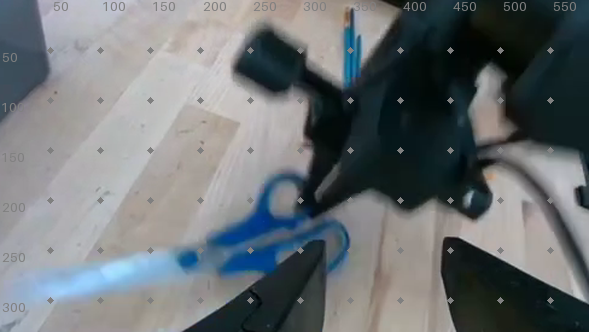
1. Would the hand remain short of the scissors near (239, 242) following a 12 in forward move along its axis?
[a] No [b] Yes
[a] No
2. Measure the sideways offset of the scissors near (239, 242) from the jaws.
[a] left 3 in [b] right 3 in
[a] left 3 in
